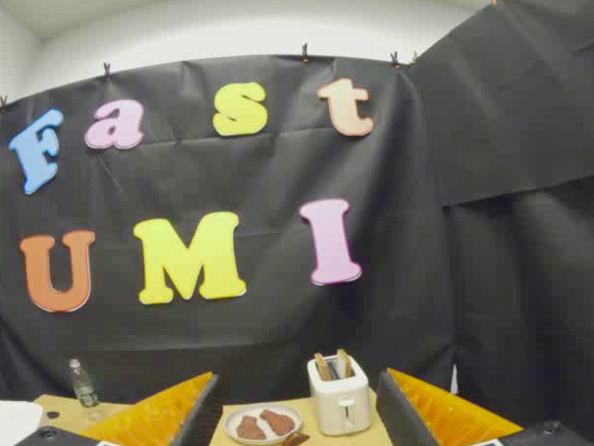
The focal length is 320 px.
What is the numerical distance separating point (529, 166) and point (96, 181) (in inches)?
52.54

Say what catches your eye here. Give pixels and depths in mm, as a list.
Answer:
- white toaster (340, 396): 556 mm

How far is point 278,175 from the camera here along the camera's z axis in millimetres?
1030

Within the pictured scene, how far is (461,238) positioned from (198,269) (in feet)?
2.867

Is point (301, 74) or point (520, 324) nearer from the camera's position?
point (520, 324)

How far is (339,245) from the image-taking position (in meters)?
0.994

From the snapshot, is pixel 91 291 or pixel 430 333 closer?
pixel 91 291

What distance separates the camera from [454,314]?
0.992 m

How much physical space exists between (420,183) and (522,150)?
423mm

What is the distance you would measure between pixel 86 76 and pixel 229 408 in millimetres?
1472

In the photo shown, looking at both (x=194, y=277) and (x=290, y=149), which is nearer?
(x=194, y=277)

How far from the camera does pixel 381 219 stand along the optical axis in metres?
1.050

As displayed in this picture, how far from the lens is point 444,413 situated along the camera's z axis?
9.0 centimetres

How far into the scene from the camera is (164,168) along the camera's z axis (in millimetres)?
965

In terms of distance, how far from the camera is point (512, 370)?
0.686 metres

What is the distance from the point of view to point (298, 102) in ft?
3.591

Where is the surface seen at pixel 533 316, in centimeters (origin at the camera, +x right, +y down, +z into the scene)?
(66.4, 27.3, 65.3)

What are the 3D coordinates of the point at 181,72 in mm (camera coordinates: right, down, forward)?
(-430, -661, 1007)
